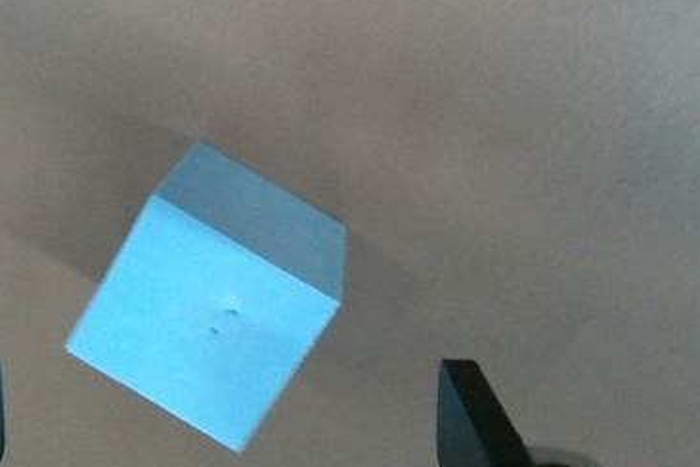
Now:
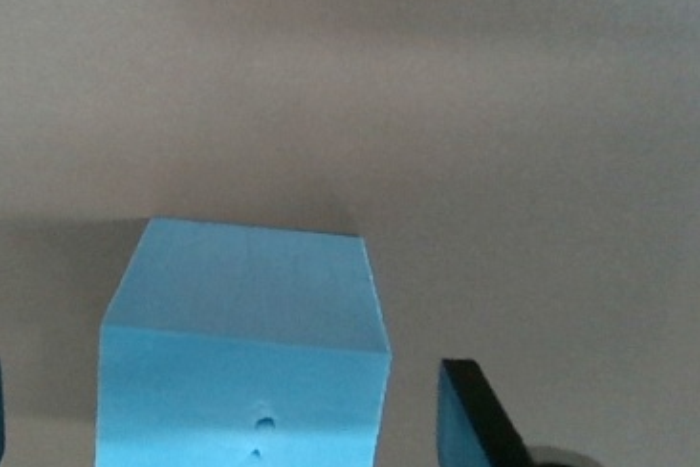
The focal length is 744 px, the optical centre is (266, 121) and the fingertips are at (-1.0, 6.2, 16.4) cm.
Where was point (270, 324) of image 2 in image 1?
[265, 247]
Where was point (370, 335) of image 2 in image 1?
[330, 286]
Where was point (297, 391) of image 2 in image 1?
[263, 300]
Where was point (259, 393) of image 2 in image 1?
[236, 289]
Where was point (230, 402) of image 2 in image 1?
[213, 287]
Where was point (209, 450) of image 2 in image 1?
[183, 315]
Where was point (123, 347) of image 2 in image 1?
[160, 215]
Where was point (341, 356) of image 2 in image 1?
[304, 290]
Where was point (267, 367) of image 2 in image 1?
[250, 275]
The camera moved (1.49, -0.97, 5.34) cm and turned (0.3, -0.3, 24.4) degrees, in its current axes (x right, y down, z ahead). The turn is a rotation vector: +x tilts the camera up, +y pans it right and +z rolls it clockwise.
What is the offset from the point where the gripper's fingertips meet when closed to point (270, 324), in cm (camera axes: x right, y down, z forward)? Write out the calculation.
Same point in image 1: (265, 247)
Lens distortion: small
With the camera's turn undone = (265, 247) rotated by (-0.3, 0.3, -24.4) degrees = (322, 239)
Parallax in y = 239 - 324 = -85 px
Pixels from centre = 239 - 121 = 118 px
Depth = (focal length · move down - pixels from centre · move ahead) / parallax = (744 · (-0.97) - 118 · 5.34) / (-85) = (-721.68 - 630.12) / (-85) = -1351.8 / (-85) = 15.9 cm
Right of the camera = (x - centre x) · depth / focal length = (270 - 266) · 15.9 / 744 = 0.1 cm
Down from the camera = (y - centre y) · depth / focal length = (324 - 121) · 15.9 / 744 = 4.3 cm
Offset = (right, down, depth) - fingertips = (0.1, 4.3, 15.9) - (-1.0, 6.2, 16.4) = (1.1, -1.9, -0.5) cm
If I closed now, would that point be between the fingertips? no
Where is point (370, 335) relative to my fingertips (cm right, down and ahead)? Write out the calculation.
Same point in image 1: (330, 286)
Lens distortion: small
With the camera's turn undone = (330, 286) rotated by (-0.3, 0.3, -24.4) degrees = (397, 248)
Parallax in y = 248 - 335 = -87 px
Pixels from centre = 248 - 121 = 127 px
Depth = (focal length · move down - pixels from centre · move ahead) / parallax = (744 · (-0.97) - 127 · 5.34) / (-87) = (-721.68 - 678.18) / (-87) = -1399.86 / (-87) = 16.1 cm
Right of the camera = (x - centre x) · depth / focal length = (370 - 266) · 16.1 / 744 = 2.3 cm
Down from the camera = (y - centre y) · depth / focal length = (335 - 121) · 16.1 / 744 = 4.6 cm
Offset = (right, down, depth) - fingertips = (2.3, 4.6, 16.1) - (-1.0, 6.2, 16.4) = (3.3, -1.6, -0.3) cm
If I closed now, would that point be between the fingertips? maybe
